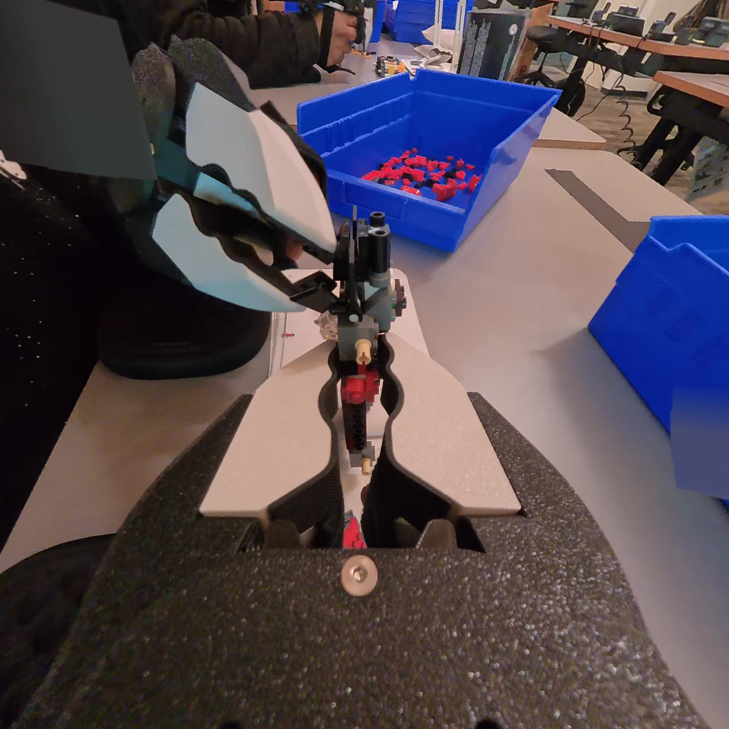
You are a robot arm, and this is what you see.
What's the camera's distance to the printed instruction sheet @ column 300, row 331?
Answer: approximately 10.4in
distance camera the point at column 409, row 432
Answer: approximately 3.2in
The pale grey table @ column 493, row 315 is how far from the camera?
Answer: approximately 11.7in
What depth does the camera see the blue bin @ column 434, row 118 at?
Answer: approximately 19.1in
